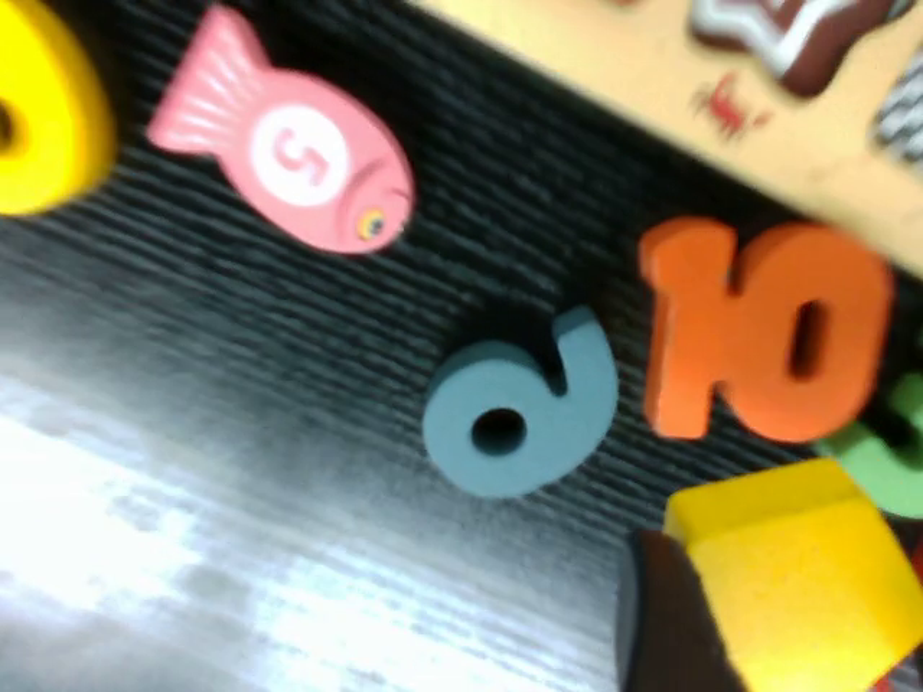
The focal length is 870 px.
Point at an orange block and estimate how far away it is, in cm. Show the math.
Location: (786, 338)
Edges: (653, 326), (884, 335)
Apparent span = sqrt((884 - 653)^2 + (335 - 326)^2) = 231 px
Real span ≈ 4.1 cm
Distance from the camera = focal length * real span / apparent span = 870 * 4.1 / 231 = 15.4 cm
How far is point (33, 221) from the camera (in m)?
0.159
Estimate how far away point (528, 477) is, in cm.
16.5
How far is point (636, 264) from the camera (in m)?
0.161
